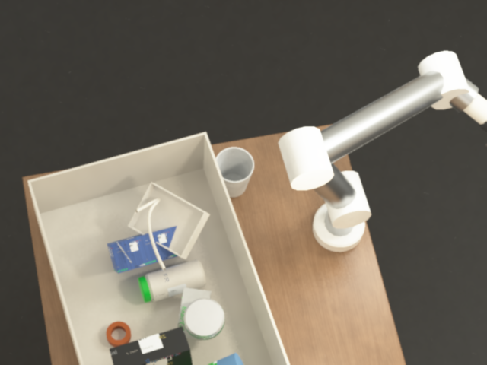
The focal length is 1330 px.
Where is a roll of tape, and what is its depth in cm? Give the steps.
Position in the image: (115, 327)
Endpoints: (106, 334), (130, 334)
Size in the image = 130 - 106 = 24 px
Real size ≈ 5.2 cm
Depth = focal length · real size / size in the image = 1330 · 5.2 / 24 = 288.2 cm
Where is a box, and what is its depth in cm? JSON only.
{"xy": [141, 250], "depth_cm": 284.9}
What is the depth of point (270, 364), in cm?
285.5
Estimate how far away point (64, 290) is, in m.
2.909
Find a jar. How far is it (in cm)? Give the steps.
Position in the image: (172, 280)
Endpoints: (141, 290), (203, 272)
Size in the image = √((203 - 141)² + (290 - 272)²) = 65 px
Real size ≈ 13.9 cm
Depth = focal length · real size / size in the image = 1330 · 13.9 / 65 = 284.4 cm
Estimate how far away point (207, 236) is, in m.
2.979
